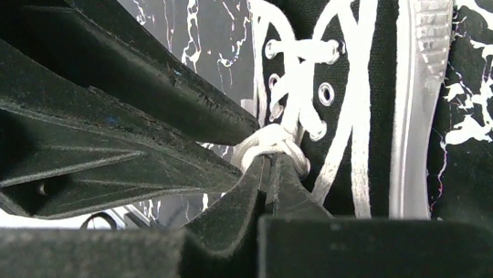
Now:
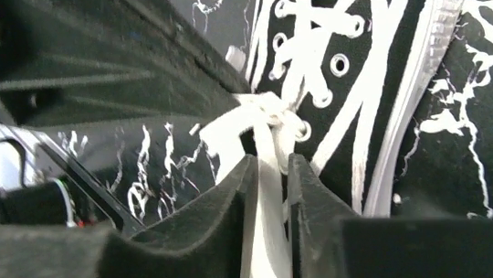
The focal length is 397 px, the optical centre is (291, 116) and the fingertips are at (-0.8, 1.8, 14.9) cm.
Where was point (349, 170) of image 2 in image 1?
[350, 203]
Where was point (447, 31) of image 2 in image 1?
[441, 32]
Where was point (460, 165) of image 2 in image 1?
out of view
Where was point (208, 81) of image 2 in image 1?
[198, 150]
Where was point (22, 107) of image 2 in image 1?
[31, 198]
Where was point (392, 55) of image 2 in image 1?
[373, 72]
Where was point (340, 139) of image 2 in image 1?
[336, 170]
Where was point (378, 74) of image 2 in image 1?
[362, 96]
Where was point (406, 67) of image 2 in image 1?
[397, 81]
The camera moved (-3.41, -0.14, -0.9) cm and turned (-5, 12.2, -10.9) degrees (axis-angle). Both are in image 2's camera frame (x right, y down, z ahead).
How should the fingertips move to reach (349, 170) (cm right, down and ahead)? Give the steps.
In image 1: (350, 203)
Lens distortion: small
Corrected for the turn = (350, 203) rotated by (5, -12.2, 10.9) degrees = (251, 168)
Parallax in x = 251 − 349 = -98 px
Pixels from centre = 251 − 291 = -40 px
Depth = (focal length × move right − pixels from centre × move ahead) ÷ parallax = (397 × (-3.41) − (-40) × (-0.9)) ÷ (-98) = (-1353.77 − 36) ÷ (-98) = -1389.77 ÷ (-98) = 14.2 cm
Right of the camera = (x − centre x) × depth ÷ focal length = (349 − 291) × 14.2 ÷ 397 = 2.1 cm
Down from the camera = (y − centre y) × depth ÷ focal length = (170 − 116) × 14.2 ÷ 397 = 1.9 cm
From the fingertips = (right, down, depth) − fingertips = (2.1, 1.9, 14.2) − (-0.8, 1.8, 14.9) = (2.9, 0.1, -0.7) cm
Between the fingers? maybe
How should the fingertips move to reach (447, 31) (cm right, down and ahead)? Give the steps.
In image 1: (441, 32)
Lens distortion: small
Corrected for the turn = (441, 32) rotated by (5, -12.2, 10.9) degrees = (368, 22)
Parallax in x = 368 − 447 = -79 px
Pixels from centre = 368 − 291 = 77 px
Depth = (focal length × move right − pixels from centre × move ahead) ÷ parallax = (397 × (-3.41) − 77 × (-0.9)) ÷ (-79) = (-1353.77 − (-69.3)) ÷ (-79) = -1284.47 ÷ (-79) = 16.3 cm
Right of the camera = (x − centre x) × depth ÷ focal length = (447 − 291) × 16.3 ÷ 397 = 6.4 cm
Down from the camera = (y − centre y) × depth ÷ focal length = (31 − 116) × 16.3 ÷ 397 = -3.5 cm
From the fingertips = (right, down, depth) − fingertips = (6.4, -3.5, 16.3) − (-0.8, 1.8, 14.9) = (7.2, -5.3, 1.4) cm
Between the fingers? no
